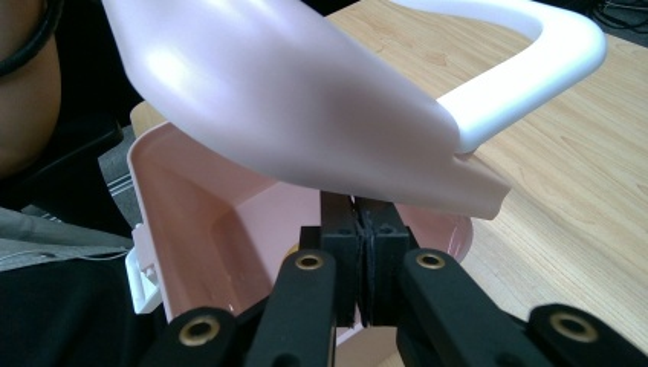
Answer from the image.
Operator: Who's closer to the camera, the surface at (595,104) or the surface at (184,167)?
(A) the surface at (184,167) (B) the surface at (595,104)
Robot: (A)
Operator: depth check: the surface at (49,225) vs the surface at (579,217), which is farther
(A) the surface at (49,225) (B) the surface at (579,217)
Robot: (A)
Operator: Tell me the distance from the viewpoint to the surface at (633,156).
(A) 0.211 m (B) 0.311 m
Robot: (B)
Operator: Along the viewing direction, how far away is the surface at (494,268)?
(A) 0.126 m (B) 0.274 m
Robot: (B)
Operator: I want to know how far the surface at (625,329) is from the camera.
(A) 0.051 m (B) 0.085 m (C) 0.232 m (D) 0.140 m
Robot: (C)
